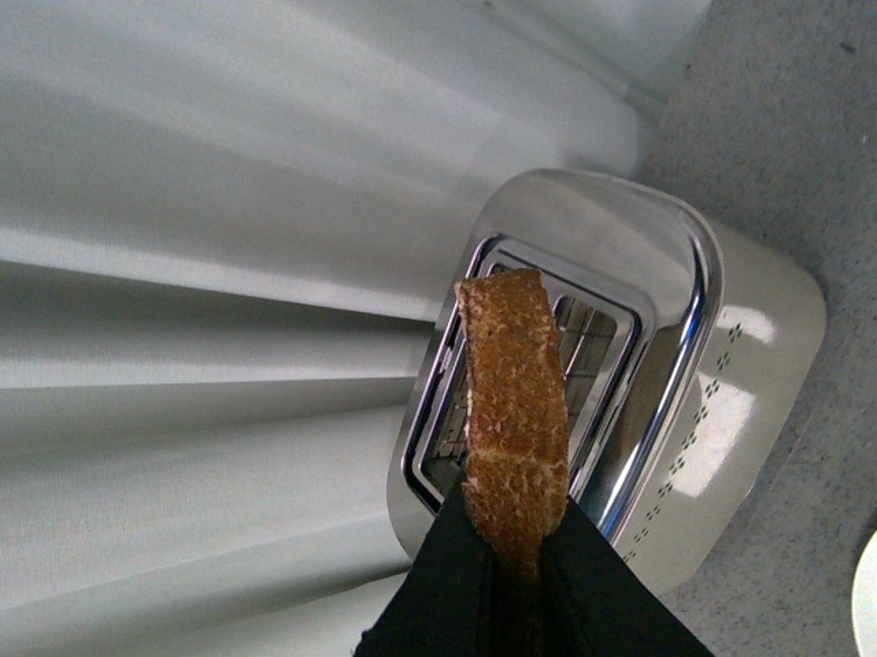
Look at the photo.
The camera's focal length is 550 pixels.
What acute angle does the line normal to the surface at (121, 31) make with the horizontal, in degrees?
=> 11°
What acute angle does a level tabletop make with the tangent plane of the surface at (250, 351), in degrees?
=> 88°
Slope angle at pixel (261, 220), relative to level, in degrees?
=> 89°
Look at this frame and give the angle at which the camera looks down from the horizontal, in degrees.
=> 39°
